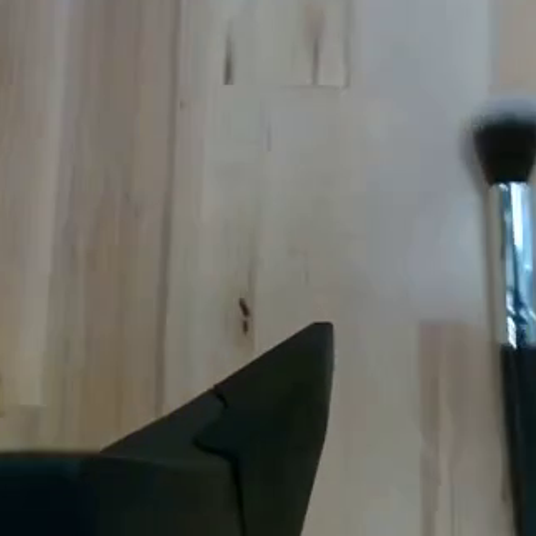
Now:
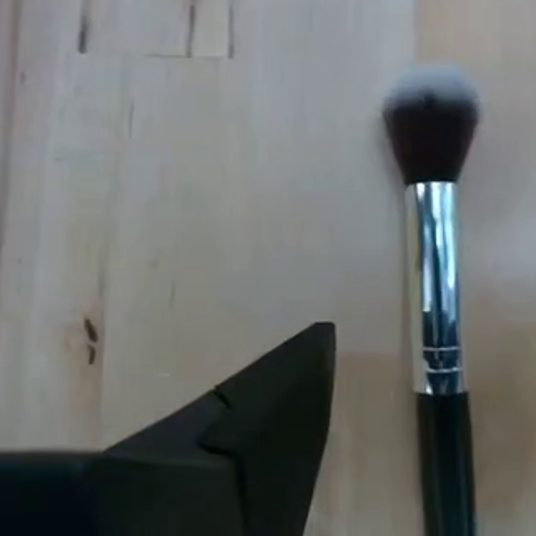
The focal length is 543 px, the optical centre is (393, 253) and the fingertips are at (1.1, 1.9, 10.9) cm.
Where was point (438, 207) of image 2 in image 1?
[516, 202]
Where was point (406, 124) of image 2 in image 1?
[491, 139]
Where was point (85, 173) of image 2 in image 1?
[235, 183]
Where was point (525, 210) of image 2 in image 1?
out of view
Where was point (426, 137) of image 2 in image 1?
[507, 150]
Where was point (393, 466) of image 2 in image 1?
[482, 408]
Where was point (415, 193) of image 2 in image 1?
[497, 192]
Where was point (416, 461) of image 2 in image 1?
[499, 403]
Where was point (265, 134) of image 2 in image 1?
[376, 147]
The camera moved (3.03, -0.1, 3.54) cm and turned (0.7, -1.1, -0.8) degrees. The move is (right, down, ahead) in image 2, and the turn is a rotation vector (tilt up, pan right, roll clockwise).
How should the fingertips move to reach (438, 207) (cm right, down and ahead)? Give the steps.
Match in image 1: (516, 202)
Lens distortion: small
Corrected for the turn = (516, 202) rotated by (-0.7, 1.1, 0.8) degrees = (528, 210)
Parallax in x = 528 − 438 = 90 px
Pixels from centre = 528 − 393 = 135 px
Depth = (focal length × move right − pixels from centre × move ahead) / parallax = (543 × 3.03 − 135 × 3.54) / 90 = (1645.29 − 477.9) / 90 = 1167.39 / 90 = 13.0 cm
Right of the camera = (x − centre x) × depth / focal length = (438 − 393) × 13.0 / 543 = 1.1 cm
Down from the camera = (y − centre y) × depth / focal length = (207 − 253) × 13.0 / 543 = -1.1 cm
From the fingertips = (right, down, depth) − fingertips = (1.1, -1.1, 13.0) − (1.1, 1.9, 10.9) = (0.0, -3.0, 2.1) cm
Would the fingertips close on that exact spot? no
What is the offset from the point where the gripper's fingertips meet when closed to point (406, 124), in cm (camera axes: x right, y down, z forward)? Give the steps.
Match in image 1: (491, 139)
Lens distortion: small
Corrected for the turn = (491, 139) rotated by (-0.7, 1.1, 0.8) degrees = (503, 147)
Parallax in x = 503 − 406 = 97 px
Pixels from centre = 503 − 393 = 110 px
Depth = (focal length × move right − pixels from centre × move ahead) / parallax = (543 × 3.03 − 110 × 3.54) / 97 = (1645.29 − 389.4) / 97 = 1255.89 / 97 = 12.9 cm
Right of the camera = (x − centre x) × depth / focal length = (406 − 393) × 12.9 / 543 = 0.3 cm
Down from the camera = (y − centre y) × depth / focal length = (124 − 253) × 12.9 / 543 = -3.1 cm
From the fingertips = (right, down, depth) − fingertips = (0.3, -3.1, 12.9) − (1.1, 1.9, 10.9) = (-0.8, -5.0, 2.0) cm
Would the fingertips close on that exact spot? no
